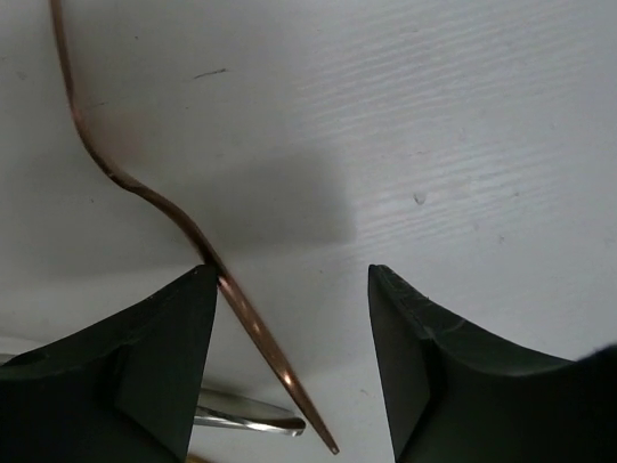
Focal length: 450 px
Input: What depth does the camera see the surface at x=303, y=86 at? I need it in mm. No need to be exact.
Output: 137
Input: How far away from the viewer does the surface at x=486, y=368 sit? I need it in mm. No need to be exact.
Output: 62
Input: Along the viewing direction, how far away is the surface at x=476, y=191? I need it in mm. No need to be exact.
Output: 163
